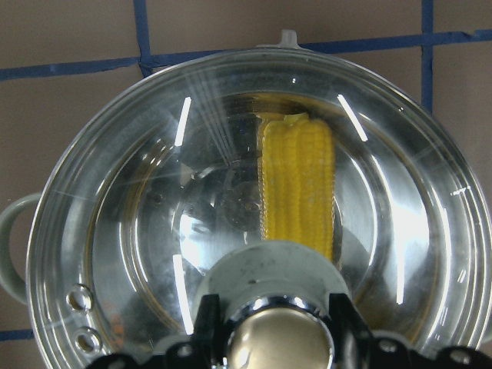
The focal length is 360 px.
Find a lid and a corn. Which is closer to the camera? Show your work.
Lid: at (154, 194), depth ≈ 24.2 cm
Corn: at (296, 161), depth ≈ 21.5 cm
Compare the depths: 21.5 < 24.2
Closer: corn
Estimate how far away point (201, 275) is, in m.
0.277
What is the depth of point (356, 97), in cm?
18.5
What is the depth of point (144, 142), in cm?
19.6
